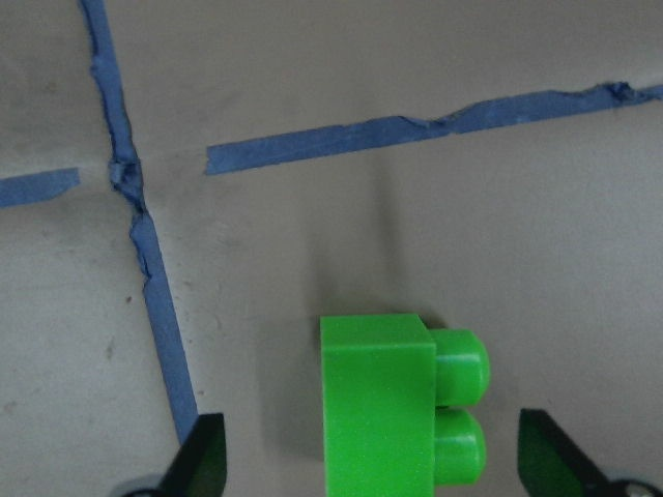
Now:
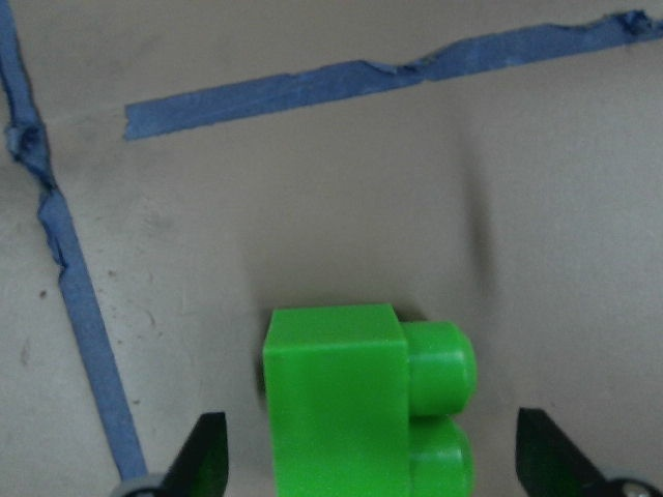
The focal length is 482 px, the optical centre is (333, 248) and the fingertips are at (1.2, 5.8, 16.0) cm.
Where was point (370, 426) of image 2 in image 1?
[404, 413]
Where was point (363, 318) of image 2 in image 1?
[396, 325]
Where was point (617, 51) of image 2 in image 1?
[607, 113]
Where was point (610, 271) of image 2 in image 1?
[598, 291]
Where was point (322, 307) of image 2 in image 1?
[360, 314]
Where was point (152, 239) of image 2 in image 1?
[223, 256]
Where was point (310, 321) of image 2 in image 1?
[353, 326]
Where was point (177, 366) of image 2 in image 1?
[237, 362]
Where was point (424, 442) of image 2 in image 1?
[445, 428]
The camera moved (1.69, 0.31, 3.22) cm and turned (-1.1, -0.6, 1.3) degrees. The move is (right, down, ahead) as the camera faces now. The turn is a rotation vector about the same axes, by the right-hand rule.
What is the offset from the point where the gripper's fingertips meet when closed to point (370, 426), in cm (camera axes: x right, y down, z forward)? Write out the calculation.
In image 1: (404, 413)
Lens distortion: small
Corrected for the turn = (404, 413) rotated by (1.1, 0.6, -1.3) degrees = (412, 401)
Parallax in x = 412 − 370 = 42 px
Pixels from centre = 412 − 333 = 79 px
Depth = (focal length × move right − pixels from centre × move ahead) ÷ parallax = (482 × 1.69 − 79 × 3.22) ÷ 42 = (814.58 − 254.38) ÷ 42 = 560.2 ÷ 42 = 13.3 cm
Right of the camera = (x − centre x) × depth ÷ focal length = (370 − 333) × 13.3 ÷ 482 = 1.0 cm
Down from the camera = (y − centre y) × depth ÷ focal length = (426 − 248) × 13.3 ÷ 482 = 4.9 cm
From the fingertips = (right, down, depth) − fingertips = (1.0, 4.9, 13.3) − (1.2, 5.8, 16.0) = (-0.2, -0.9, -2.7) cm
Between the fingers? maybe
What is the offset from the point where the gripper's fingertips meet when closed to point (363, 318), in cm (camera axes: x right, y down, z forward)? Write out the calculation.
In image 1: (396, 325)
Lens distortion: small
Corrected for the turn = (396, 325) rotated by (1.1, 0.6, -1.3) degrees = (403, 314)
Parallax in x = 403 − 363 = 40 px
Pixels from centre = 403 − 333 = 70 px
Depth = (focal length × move right − pixels from centre × move ahead) ÷ parallax = (482 × 1.69 − 70 × 3.22) ÷ 40 = (814.58 − 225.4) ÷ 40 = 589.18 ÷ 40 = 14.7 cm
Right of the camera = (x − centre x) × depth ÷ focal length = (363 − 333) × 14.7 ÷ 482 = 0.9 cm
Down from the camera = (y − centre y) × depth ÷ focal length = (318 − 248) × 14.7 ÷ 482 = 2.1 cm
From the fingertips = (right, down, depth) − fingertips = (0.9, 2.1, 14.7) − (1.2, 5.8, 16.0) = (-0.3, -3.7, -1.3) cm
Between the fingers? no
